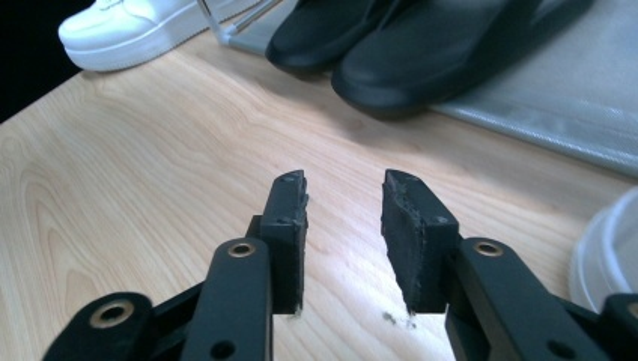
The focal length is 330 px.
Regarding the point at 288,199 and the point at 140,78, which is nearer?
the point at 288,199

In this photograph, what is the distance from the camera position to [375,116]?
254 millimetres

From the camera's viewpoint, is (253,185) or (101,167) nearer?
(253,185)

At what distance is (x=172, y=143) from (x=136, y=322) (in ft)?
0.891

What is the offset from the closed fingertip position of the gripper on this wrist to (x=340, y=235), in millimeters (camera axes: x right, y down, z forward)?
(5, 27, 88)

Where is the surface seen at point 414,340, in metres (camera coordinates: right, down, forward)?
(0.046, 0.077, 0.157)

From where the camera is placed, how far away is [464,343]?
2.58 inches

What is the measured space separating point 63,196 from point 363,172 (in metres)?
0.273

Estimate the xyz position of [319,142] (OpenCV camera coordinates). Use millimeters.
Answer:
(1, -29, 253)

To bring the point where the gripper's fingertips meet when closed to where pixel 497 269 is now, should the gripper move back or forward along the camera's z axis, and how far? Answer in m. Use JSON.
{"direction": "back", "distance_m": 0.049}

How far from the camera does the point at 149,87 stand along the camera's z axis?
0.374 metres

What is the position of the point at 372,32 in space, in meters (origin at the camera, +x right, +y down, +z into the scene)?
(0.043, -0.117, 0.258)

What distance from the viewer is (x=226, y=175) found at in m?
0.258

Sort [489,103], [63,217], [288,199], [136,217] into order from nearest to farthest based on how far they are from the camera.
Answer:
[288,199] → [489,103] → [136,217] → [63,217]

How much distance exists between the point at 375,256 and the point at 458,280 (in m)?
0.117

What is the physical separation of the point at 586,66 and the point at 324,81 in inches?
7.63

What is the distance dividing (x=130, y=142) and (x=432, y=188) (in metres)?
0.285

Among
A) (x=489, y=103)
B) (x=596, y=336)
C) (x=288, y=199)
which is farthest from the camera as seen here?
(x=489, y=103)

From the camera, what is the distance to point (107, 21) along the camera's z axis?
38.8 cm

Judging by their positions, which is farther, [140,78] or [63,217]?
[140,78]

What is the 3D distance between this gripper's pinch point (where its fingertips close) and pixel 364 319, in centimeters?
8.7

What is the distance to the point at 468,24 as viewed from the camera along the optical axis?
23.1cm

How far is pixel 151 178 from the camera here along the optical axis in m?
0.279

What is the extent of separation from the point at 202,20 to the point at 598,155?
1.422ft

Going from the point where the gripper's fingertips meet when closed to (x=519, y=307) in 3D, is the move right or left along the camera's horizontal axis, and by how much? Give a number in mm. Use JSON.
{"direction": "right", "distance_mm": 25}

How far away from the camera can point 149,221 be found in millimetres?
249

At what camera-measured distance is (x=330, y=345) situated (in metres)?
0.165
